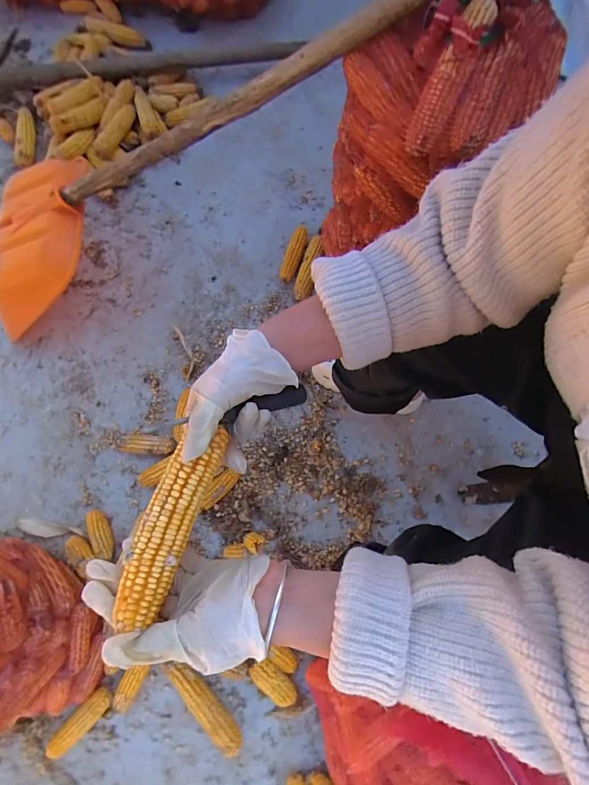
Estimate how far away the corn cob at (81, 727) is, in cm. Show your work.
Endpoints: (110, 691), (47, 758)
Physical size: about 17.6 cm
Size in pixels = sqrt((110 - 47)^2 + (758 - 691)^2) = 92 px
Focal length: about 370 px
Depth = focal length * physical size / size in pixels = 370 * 17.6 / 92 = 70.8 cm
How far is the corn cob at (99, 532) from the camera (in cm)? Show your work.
Endpoints: (94, 509), (107, 561)
Physical size: about 11.5 cm
Size in pixels = sqrt((107 - 94)^2 + (561 - 509)^2) = 54 px
Depth = focal length * physical size / size in pixels = 370 * 11.5 / 54 = 78.8 cm
